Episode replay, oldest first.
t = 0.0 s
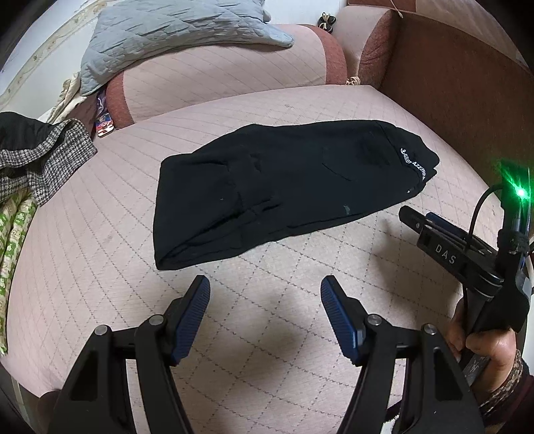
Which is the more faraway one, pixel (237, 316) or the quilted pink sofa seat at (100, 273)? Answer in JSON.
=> {"value": "quilted pink sofa seat at (100, 273)"}
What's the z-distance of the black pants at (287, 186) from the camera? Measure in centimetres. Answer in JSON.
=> {"value_cm": 23.7}
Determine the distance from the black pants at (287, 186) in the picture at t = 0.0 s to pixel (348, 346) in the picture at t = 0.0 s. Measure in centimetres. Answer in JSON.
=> {"value_cm": 19.3}
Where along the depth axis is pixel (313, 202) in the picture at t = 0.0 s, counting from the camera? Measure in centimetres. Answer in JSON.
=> {"value_cm": 21.6}
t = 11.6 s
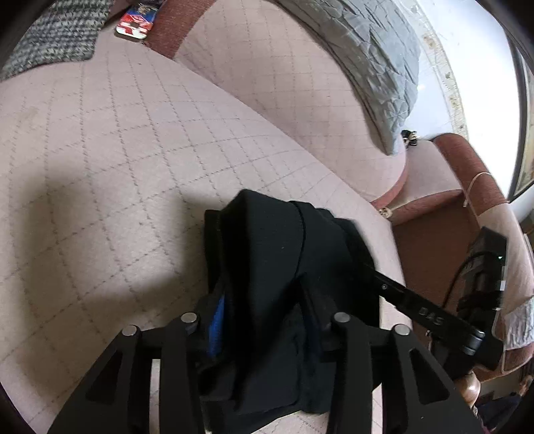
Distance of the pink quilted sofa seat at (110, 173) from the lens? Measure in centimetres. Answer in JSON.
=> {"value_cm": 11.3}
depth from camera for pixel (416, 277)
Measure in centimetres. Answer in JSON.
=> {"value_cm": 56.4}
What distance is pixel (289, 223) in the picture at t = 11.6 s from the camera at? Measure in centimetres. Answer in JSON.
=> {"value_cm": 13.2}
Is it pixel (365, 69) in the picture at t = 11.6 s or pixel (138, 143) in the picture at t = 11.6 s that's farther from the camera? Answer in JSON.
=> {"value": "pixel (365, 69) in the picture at t = 11.6 s"}
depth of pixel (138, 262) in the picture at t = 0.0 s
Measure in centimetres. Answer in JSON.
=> {"value_cm": 20.4}
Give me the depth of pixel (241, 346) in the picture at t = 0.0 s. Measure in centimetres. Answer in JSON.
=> {"value_cm": 15.2}
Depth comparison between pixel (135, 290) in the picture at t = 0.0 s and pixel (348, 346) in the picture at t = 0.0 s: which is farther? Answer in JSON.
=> {"value": "pixel (135, 290) in the picture at t = 0.0 s"}
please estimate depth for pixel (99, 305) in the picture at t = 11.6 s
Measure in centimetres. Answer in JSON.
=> {"value_cm": 8.0}
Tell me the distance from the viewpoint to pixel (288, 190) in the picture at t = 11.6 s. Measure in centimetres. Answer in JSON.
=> {"value_cm": 26.1}
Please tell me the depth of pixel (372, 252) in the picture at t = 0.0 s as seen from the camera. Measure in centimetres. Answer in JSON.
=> {"value_cm": 19.6}
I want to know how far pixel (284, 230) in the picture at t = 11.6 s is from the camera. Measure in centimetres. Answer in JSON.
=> {"value_cm": 12.6}
